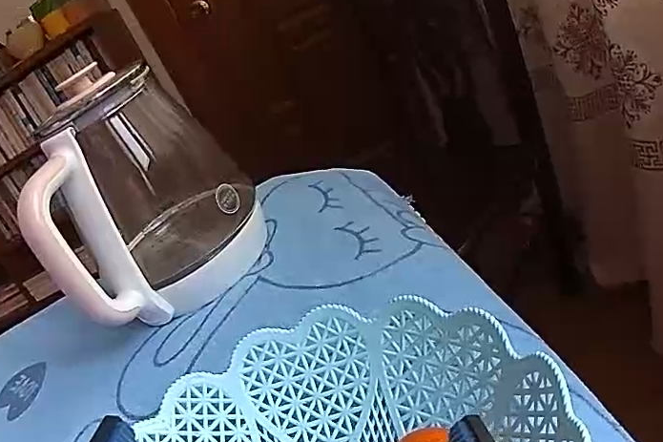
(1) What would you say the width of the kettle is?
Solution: ~0.192 m
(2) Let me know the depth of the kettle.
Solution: ~0.451 m
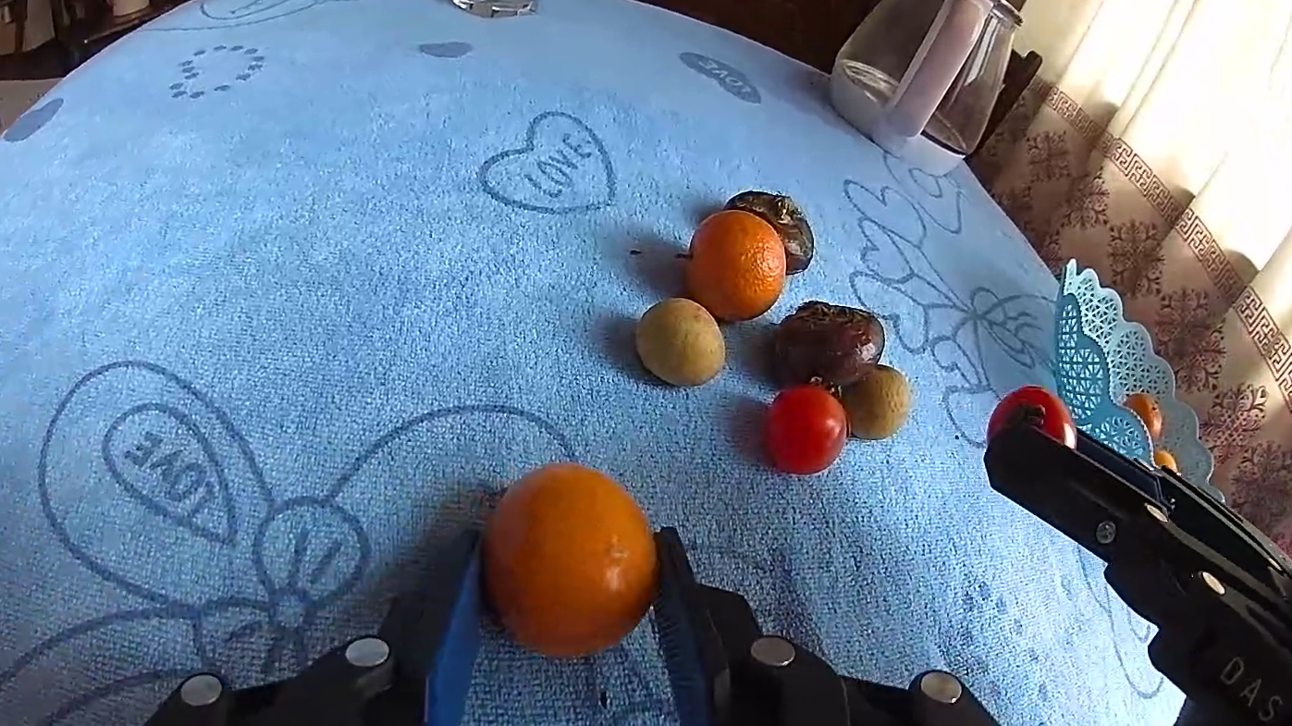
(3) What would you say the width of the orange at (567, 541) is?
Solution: ~0.034 m
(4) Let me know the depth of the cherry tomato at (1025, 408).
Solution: ~0.111 m
